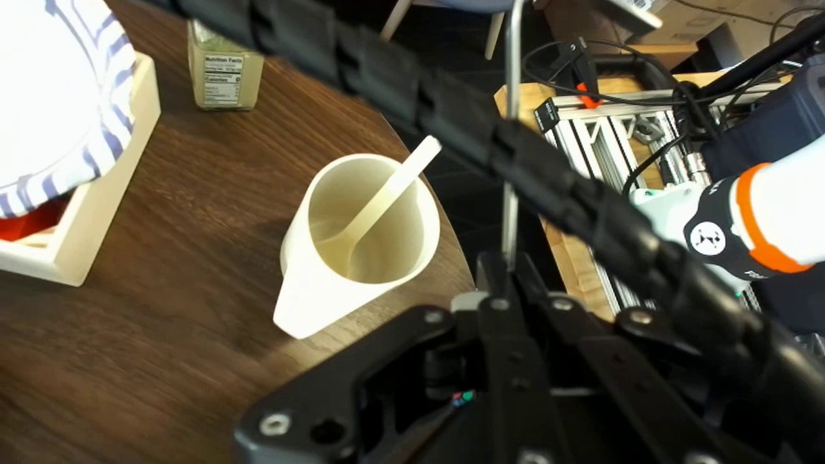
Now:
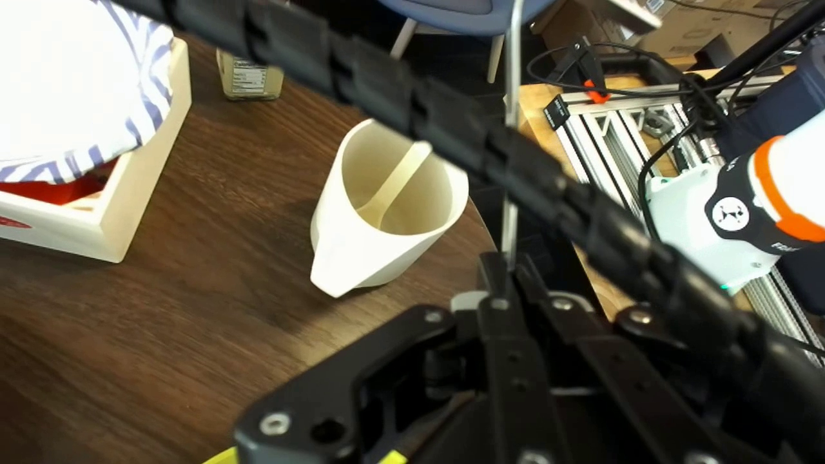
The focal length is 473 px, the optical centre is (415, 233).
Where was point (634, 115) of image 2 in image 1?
[625, 121]
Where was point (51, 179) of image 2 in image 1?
[2, 213]
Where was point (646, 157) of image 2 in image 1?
[632, 167]
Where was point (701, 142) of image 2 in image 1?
[688, 156]
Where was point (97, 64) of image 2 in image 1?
[56, 82]
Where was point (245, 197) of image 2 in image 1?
[214, 216]
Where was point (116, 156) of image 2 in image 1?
[72, 188]
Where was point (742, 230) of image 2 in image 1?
[718, 255]
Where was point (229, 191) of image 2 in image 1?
[197, 209]
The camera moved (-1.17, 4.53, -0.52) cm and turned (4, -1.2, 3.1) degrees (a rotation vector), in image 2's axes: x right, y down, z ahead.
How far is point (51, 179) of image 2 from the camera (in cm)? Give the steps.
Match in image 1: (2, 213)
Lens distortion: small
Corrected for the turn = (2, 213) rotated by (-4, 1.2, -3.1) degrees = (19, 268)
Shift in y = 268 − 179 = 89 px
Pixels from centre = 268 − 233 = 35 px
Depth = (focal length × move down − pixels from centre × move ahead) ÷ shift = (473 × 4.53 − 35 × (-0.52)) ÷ 89 = (2142.69 − (-18.2)) ÷ 89 = 2160.89 ÷ 89 = 24.3 cm
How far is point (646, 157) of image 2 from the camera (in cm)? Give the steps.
Match in image 1: (632, 167)
Lens distortion: small
Corrected for the turn = (632, 167) rotated by (-4, 1.2, -3.1) degrees = (639, 188)
Shift in y = 188 − 157 = 31 px
Pixels from centre = 188 − 233 = -45 px
Depth = (focal length × move down − pixels from centre × move ahead) ÷ shift = (473 × 4.53 − (-45) × (-0.52)) ÷ 31 = (2142.69 − 23.4) ÷ 31 = 2119.29 ÷ 31 = 68.4 cm
